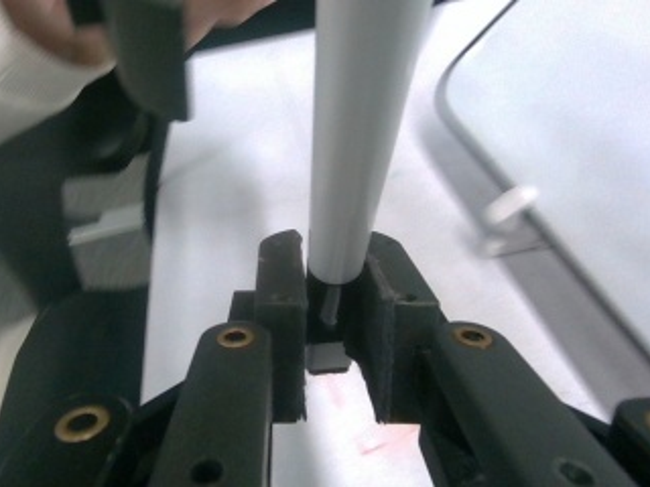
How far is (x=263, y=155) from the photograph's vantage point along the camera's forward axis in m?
0.318

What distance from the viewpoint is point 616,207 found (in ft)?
0.599

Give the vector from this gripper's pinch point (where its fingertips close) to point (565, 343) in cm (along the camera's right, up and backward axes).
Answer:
(10.3, -3.7, -8.4)

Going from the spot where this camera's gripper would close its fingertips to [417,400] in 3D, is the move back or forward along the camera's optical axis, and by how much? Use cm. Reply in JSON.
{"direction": "back", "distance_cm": 3.4}

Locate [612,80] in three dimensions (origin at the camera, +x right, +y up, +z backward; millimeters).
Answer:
(126, 72, -205)

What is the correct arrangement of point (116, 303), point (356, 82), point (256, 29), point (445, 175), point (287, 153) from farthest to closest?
point (256, 29) → point (116, 303) → point (287, 153) → point (445, 175) → point (356, 82)

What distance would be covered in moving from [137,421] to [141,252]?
4.788 feet

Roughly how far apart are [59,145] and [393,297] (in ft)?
1.179

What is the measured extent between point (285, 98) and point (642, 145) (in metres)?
0.257

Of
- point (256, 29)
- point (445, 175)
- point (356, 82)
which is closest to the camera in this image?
point (356, 82)

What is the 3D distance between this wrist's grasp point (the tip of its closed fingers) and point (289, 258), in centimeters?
2.1

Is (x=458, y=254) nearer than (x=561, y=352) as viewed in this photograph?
No

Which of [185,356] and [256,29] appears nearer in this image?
[185,356]

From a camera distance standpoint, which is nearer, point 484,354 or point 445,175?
point 484,354

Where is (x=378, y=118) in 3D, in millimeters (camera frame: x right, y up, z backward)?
(7, 17, -59)

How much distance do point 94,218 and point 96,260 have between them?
0.768 ft

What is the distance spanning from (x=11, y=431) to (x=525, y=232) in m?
0.352

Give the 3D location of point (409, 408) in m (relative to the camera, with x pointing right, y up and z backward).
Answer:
(0.015, -0.029, -0.080)

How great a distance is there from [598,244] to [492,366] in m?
0.144

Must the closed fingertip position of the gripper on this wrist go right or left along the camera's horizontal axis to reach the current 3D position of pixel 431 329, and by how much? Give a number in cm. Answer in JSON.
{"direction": "right", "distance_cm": 1.9}

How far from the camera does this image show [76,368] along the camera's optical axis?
1.033 ft

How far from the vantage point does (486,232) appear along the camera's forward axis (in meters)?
0.245

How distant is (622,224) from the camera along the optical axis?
0.179 meters

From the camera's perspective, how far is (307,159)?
310mm

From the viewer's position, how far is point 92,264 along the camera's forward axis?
4.544 feet

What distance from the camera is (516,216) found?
0.210 meters

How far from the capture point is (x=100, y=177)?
35.2 cm
